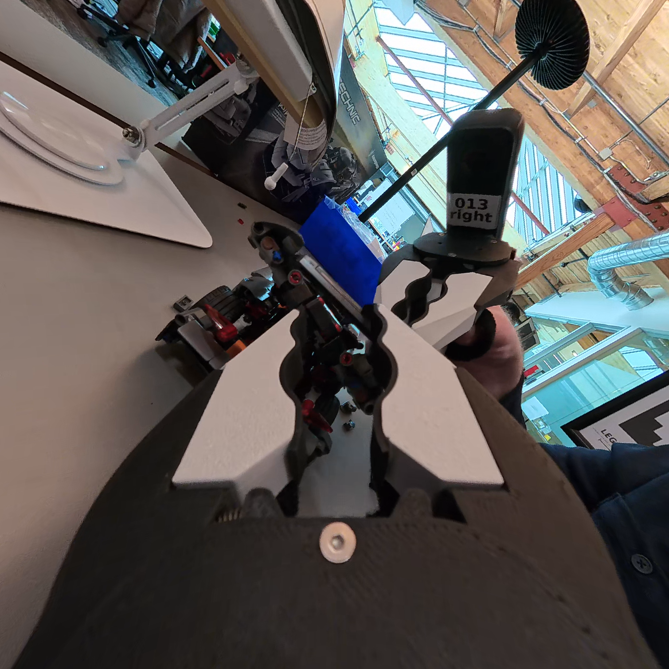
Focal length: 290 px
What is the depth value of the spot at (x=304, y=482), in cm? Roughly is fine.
21 centimetres

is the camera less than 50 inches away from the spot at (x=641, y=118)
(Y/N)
N

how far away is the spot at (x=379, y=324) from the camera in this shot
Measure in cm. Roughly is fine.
12 centimetres

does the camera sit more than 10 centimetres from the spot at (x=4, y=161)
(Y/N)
Y

